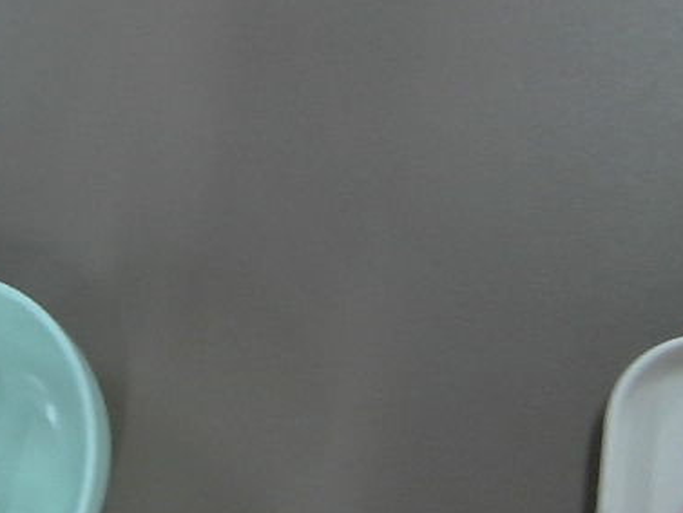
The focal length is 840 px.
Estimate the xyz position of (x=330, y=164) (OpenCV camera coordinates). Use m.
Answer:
(-0.005, -0.039, 0.350)

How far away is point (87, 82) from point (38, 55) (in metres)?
0.032

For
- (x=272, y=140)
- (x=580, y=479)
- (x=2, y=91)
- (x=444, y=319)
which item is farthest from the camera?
(x=2, y=91)

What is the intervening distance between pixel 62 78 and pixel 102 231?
0.263 ft

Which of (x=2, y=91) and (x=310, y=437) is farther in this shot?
(x=2, y=91)

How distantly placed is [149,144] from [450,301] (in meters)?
0.148

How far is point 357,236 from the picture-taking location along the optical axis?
340 mm

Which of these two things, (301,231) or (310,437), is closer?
(310,437)

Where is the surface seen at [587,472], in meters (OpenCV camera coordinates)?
(0.086, 0.075, 0.305)

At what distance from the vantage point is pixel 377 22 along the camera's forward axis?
0.362m

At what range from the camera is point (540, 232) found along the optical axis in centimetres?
33.0

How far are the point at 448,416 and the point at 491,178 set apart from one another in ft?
0.310

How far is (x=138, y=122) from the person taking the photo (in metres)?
0.369

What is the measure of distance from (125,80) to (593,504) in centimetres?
25.9

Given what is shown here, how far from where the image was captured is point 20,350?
1.074 ft

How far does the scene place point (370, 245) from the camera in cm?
33.9

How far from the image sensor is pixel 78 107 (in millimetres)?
375

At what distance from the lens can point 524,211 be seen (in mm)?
333

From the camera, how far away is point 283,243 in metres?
0.344

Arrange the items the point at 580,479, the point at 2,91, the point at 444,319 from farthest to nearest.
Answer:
the point at 2,91 → the point at 444,319 → the point at 580,479

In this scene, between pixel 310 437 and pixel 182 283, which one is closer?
pixel 310 437

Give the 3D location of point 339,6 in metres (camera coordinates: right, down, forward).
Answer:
(-0.001, -0.110, 0.367)

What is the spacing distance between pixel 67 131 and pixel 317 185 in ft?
0.398
